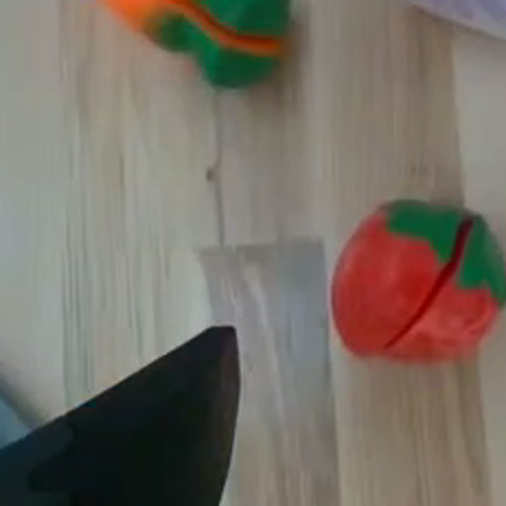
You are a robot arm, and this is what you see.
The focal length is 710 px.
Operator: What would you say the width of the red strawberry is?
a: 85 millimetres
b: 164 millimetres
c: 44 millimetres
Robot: c
